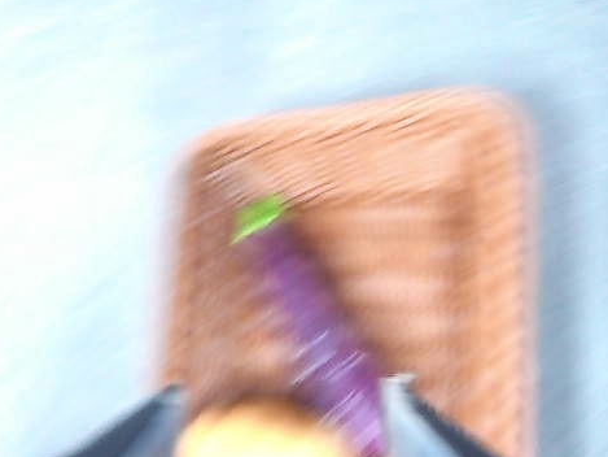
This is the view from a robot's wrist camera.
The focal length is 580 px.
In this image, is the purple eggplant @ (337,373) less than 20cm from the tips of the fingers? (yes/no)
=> yes
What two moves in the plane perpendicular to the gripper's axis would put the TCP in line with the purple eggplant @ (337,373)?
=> 2.2cm right / 7.3cm down
